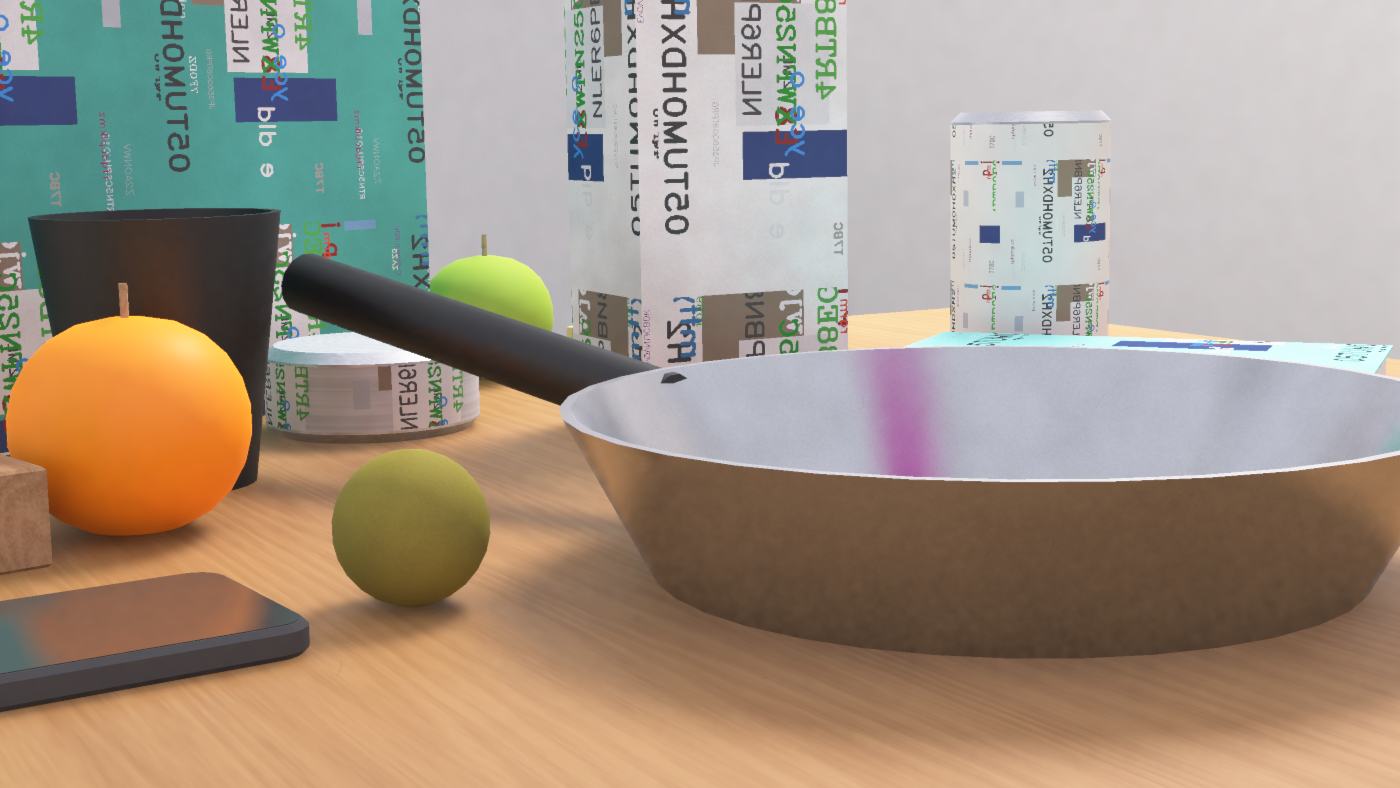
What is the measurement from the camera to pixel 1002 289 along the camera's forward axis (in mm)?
778

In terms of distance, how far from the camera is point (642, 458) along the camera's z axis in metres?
0.45

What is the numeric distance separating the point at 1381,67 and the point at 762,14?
2706 mm

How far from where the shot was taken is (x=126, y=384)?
54.3cm

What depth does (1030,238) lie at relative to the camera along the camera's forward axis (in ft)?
2.53

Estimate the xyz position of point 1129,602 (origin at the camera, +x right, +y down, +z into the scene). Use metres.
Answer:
(0.094, 0.046, 0.419)

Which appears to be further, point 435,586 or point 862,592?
point 435,586

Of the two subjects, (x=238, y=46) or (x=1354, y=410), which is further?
(x=238, y=46)

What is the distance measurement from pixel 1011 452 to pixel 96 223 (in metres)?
0.30

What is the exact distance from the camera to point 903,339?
1043mm

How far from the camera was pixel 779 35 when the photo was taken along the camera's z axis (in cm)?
72.5

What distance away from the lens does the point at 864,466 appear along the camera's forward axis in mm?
612

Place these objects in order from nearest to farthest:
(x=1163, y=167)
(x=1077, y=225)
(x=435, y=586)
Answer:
(x=435, y=586) < (x=1077, y=225) < (x=1163, y=167)

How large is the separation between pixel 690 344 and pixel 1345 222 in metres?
2.75

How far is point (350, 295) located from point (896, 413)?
19.3 centimetres

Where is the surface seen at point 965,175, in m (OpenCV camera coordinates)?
(0.109, -0.090, 0.785)

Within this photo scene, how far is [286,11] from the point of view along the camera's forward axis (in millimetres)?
798
